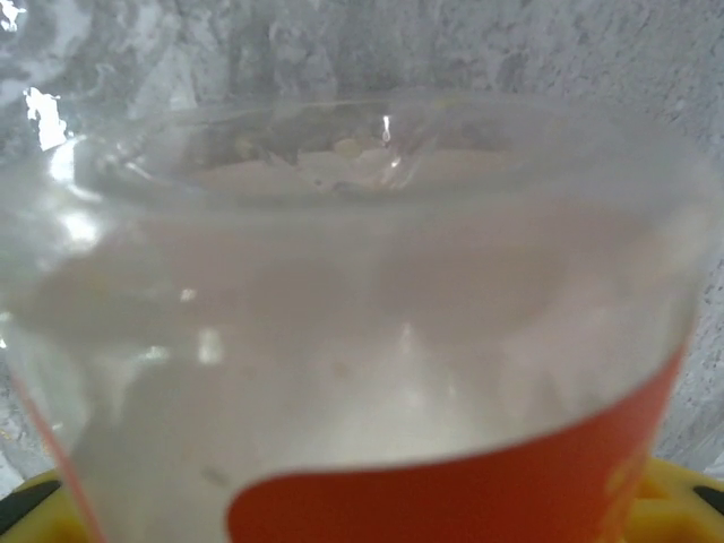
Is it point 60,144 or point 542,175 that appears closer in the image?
point 60,144

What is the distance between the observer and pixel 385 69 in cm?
6.6

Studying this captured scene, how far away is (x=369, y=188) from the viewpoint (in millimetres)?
77

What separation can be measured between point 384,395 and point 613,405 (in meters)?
0.064

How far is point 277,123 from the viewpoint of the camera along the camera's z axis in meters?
0.068

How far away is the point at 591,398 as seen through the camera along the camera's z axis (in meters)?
0.108

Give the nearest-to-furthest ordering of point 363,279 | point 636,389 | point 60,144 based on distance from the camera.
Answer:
point 60,144 < point 363,279 < point 636,389

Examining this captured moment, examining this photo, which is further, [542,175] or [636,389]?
[636,389]

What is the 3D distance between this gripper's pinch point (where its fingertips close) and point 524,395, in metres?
0.036

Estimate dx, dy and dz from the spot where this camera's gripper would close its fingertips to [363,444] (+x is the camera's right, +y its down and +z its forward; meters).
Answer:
(-0.002, 0.001, 0.000)

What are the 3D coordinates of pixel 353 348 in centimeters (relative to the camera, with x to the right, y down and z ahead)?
(-0.3, 1.5, 8.5)

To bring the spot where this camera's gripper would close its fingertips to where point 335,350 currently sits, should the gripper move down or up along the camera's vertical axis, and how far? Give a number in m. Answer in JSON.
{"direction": "up", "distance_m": 0.020}

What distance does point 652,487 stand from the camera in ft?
0.203

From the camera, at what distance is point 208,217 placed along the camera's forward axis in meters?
0.075

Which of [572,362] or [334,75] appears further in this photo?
[572,362]

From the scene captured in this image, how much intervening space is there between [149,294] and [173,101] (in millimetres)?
32

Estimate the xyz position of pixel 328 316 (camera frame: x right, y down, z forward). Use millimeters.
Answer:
(-7, 8, 83)

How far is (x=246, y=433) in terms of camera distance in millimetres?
83

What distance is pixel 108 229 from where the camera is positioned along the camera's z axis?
7.3cm

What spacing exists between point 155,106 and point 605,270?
0.295ft

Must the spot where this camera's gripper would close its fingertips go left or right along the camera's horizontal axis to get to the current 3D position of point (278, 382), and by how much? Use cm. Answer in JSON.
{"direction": "left", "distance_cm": 1.8}

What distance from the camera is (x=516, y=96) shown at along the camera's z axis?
2.83 inches

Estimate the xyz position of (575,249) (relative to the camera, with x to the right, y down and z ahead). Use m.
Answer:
(0.043, -0.005, 0.091)

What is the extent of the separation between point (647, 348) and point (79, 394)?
0.400ft

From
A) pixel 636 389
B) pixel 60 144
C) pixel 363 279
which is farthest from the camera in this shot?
pixel 636 389

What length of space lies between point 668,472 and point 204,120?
0.284 feet
